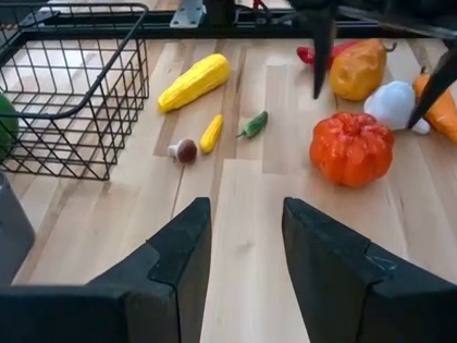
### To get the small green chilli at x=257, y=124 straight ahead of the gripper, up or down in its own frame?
down

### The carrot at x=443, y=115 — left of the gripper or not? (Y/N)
N

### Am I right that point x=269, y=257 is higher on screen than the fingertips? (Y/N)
N

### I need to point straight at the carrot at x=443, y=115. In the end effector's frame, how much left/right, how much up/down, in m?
0.245 right / 0.042 down

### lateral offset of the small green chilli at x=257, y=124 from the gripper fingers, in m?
0.040 right

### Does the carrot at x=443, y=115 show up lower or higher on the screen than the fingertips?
higher

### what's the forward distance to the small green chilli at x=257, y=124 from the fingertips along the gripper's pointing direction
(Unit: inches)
12.5

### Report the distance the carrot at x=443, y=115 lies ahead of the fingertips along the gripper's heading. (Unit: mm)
287

